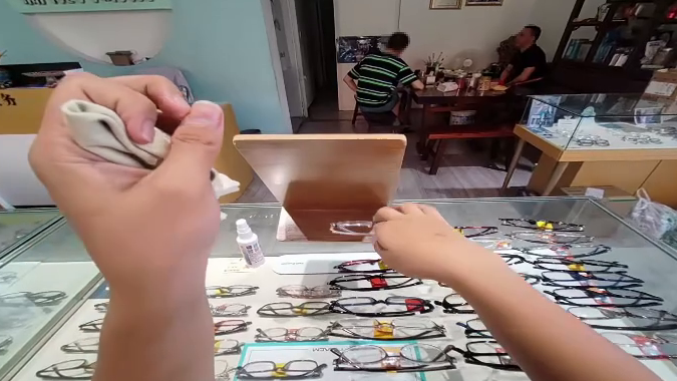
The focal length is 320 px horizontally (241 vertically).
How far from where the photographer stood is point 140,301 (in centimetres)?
15.1

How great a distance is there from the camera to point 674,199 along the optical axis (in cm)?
172.3

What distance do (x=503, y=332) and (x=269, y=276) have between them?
0.590 metres

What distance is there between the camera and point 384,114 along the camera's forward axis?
2.886m

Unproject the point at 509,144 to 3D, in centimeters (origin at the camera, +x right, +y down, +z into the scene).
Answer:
(130.8, -46.3, 243.0)

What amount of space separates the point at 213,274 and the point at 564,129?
1.898 metres

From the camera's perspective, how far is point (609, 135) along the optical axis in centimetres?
161.9

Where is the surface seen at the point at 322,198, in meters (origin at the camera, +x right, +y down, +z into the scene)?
(-0.028, 0.019, 0.562)

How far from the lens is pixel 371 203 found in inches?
21.90

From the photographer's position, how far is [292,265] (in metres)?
0.769

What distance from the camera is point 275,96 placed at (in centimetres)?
277.9

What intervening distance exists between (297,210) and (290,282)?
10.98 inches

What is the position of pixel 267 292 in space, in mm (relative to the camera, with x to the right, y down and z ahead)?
(-158, 299, 696)

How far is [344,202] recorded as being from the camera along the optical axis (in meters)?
0.557

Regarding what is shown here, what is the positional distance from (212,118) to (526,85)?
3662 mm

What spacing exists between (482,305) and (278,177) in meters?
2.660

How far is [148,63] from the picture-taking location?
266.1 centimetres
